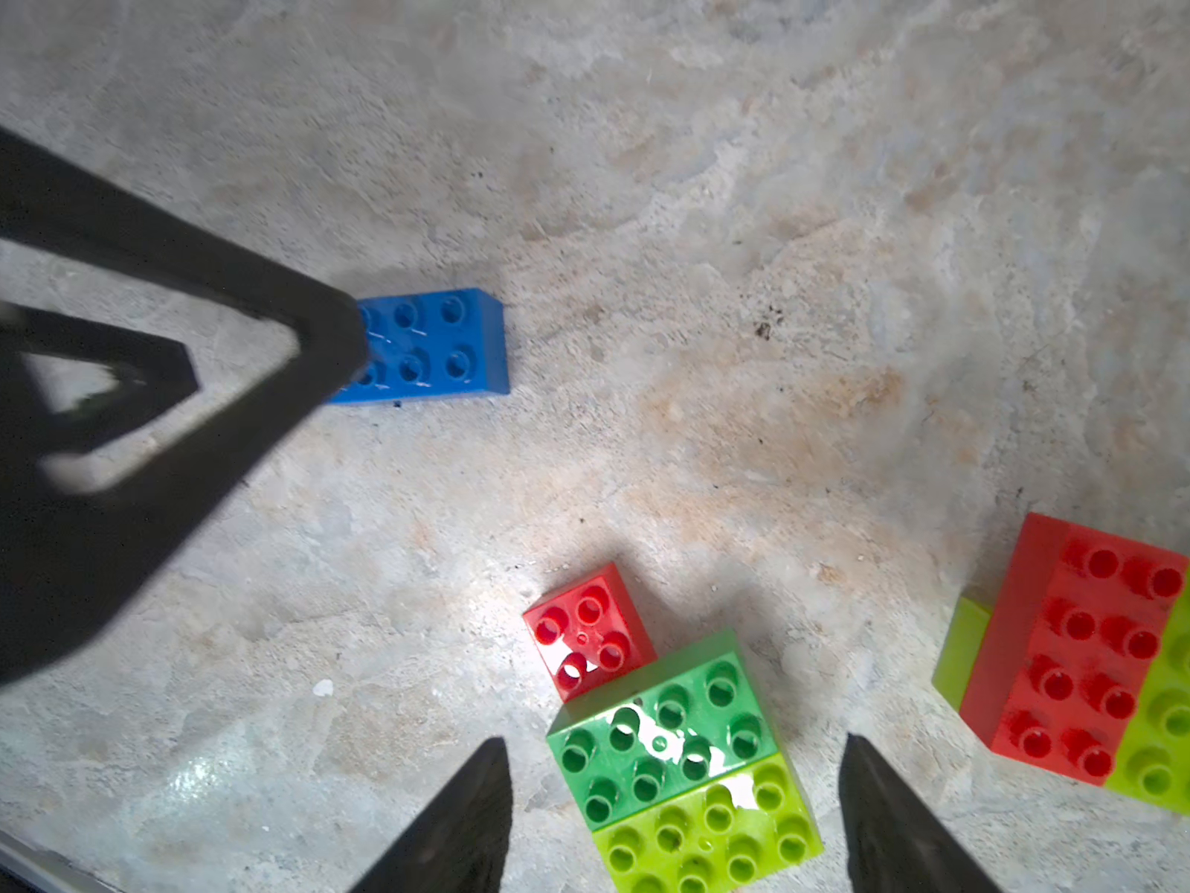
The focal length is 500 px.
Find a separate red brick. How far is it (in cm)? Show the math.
Pixel: (1089, 593)
Endpoints: (1030, 763), (1110, 535)
Apparent size = √((1110 − 1030)² + (763 − 535)²) = 242 px
Real size ≈ 6.1 cm
Distance = focal length × real size ÷ apparent size = 500 × 6.1 ÷ 242 = 12.6 cm
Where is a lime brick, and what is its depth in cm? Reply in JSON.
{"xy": [732, 832], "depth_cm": 15.0}
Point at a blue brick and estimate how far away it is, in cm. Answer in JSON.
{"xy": [434, 336], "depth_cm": 16.6}
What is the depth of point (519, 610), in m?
0.194
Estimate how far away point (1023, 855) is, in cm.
18.0
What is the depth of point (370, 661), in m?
0.201
